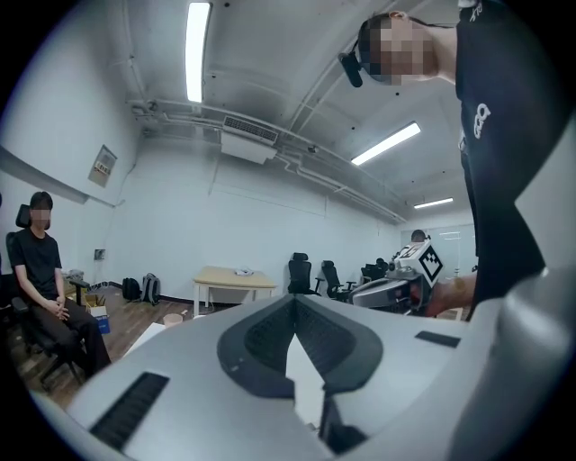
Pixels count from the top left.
From the camera's viewpoint, is pixel (311, 201) closer in than pixel (245, 115)?
Answer: nope
So how far away from us is pixel (283, 232) in this picture? Give it in centimetres. Digits only.
Answer: 280
how far apart pixel (245, 115) and pixel (234, 124)
Give it in centimetres. Digits only.
Answer: 24
Pixel (208, 179) — depth? Give it in centimetres. Digits only.
Answer: 227
how far away is pixel (173, 208) from the camera in this shot
Give it in centimetres. Digits only.
Answer: 195
Can you see whether pixel (234, 124) or pixel (352, 209) is farther from the camera?
Answer: pixel (352, 209)
